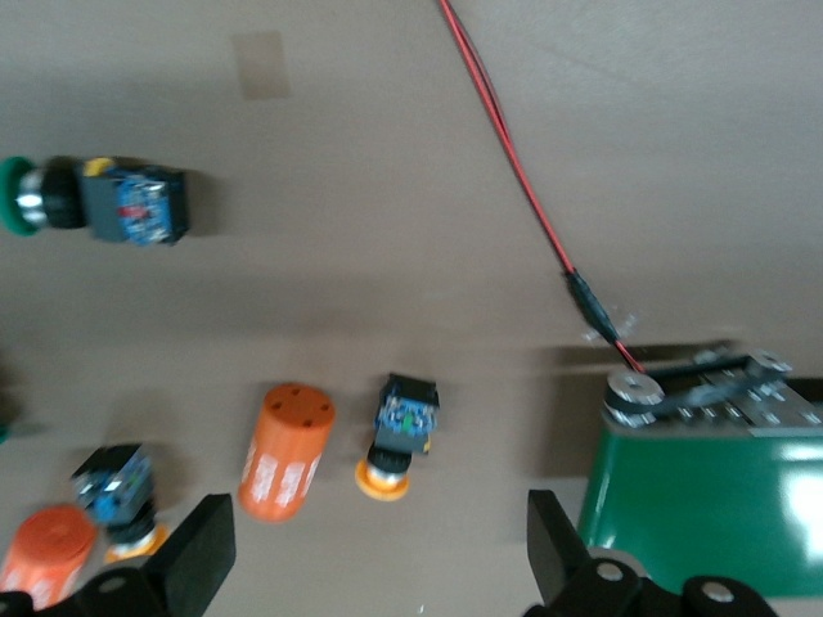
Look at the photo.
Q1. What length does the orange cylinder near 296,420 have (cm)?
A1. 9 cm

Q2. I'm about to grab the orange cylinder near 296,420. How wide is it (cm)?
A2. 4 cm

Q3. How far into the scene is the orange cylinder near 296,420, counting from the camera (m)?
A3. 0.30 m

